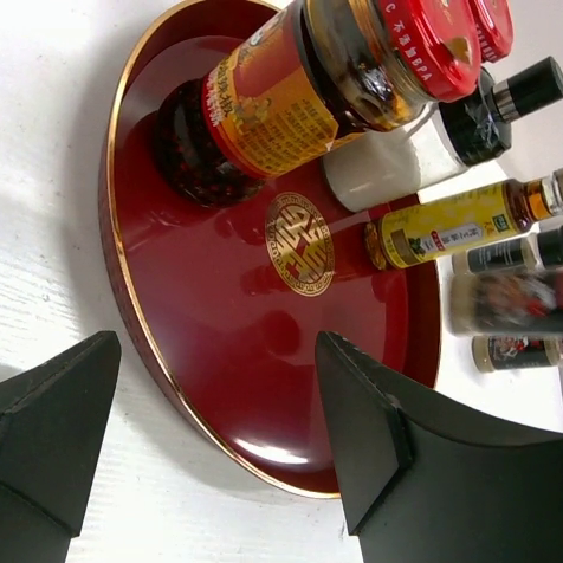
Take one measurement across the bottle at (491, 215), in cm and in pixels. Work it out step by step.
Physical size ≈ 3.6 cm
Endpoints: (483, 187), (498, 239)
Size in pixels = √((498 - 483)² + (239 - 187)²) = 54 px
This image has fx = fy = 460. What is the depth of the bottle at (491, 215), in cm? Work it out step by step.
Distance from the camera = focal length · physical size / size in pixels = 460 · 3.6 / 54 = 30.7 cm
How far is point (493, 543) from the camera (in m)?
0.057
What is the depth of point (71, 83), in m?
0.210
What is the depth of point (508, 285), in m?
0.233
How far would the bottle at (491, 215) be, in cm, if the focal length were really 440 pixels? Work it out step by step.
Distance from the camera = focal length · physical size / size in pixels = 440 · 3.6 / 54 = 29.3 cm
